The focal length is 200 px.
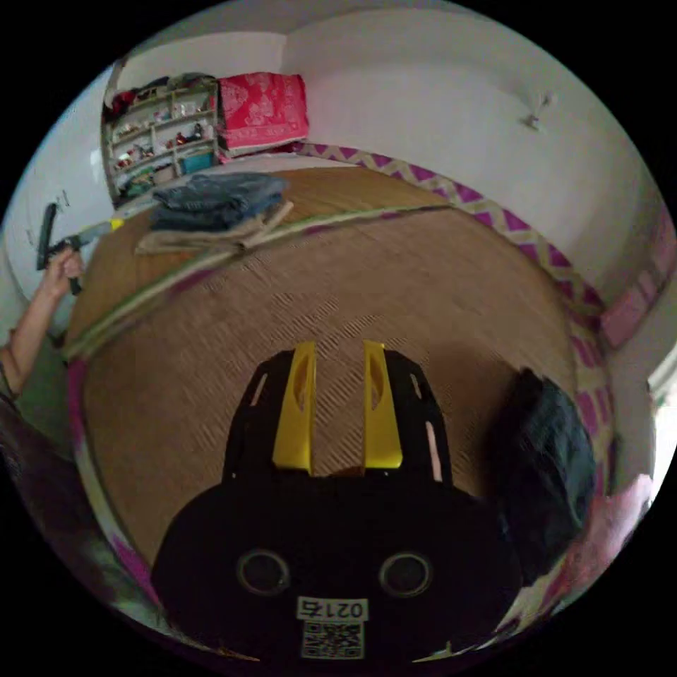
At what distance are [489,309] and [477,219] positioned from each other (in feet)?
4.643

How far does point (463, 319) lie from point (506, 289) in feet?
1.465

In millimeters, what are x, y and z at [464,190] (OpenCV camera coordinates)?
(1148, -1358, 1321)

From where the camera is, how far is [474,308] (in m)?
0.540

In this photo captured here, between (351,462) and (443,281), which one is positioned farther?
(443,281)

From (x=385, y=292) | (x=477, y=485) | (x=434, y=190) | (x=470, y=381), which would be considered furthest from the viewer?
(x=434, y=190)

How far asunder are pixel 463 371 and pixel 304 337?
357mm

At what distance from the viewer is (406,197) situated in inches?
46.08

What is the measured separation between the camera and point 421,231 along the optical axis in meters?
0.813

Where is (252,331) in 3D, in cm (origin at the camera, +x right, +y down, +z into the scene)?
(-17.4, -1.5, 38.2)

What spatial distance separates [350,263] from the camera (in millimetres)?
562

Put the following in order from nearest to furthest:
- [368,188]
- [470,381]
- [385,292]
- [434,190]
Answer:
[470,381] → [385,292] → [368,188] → [434,190]

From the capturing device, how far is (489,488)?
9.75 inches

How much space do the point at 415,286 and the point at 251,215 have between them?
21.07 inches

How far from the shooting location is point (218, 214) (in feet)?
1.473

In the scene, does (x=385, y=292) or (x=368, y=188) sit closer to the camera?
(x=385, y=292)

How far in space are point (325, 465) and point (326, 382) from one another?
0.137 metres

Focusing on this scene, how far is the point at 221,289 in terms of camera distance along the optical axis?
441mm

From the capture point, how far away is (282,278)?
0.485 m

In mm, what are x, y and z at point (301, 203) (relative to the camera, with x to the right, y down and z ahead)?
(-175, -630, 808)

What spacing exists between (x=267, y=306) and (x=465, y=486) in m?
0.540

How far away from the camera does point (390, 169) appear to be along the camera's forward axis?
165.7 centimetres

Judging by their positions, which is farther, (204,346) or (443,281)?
(443,281)
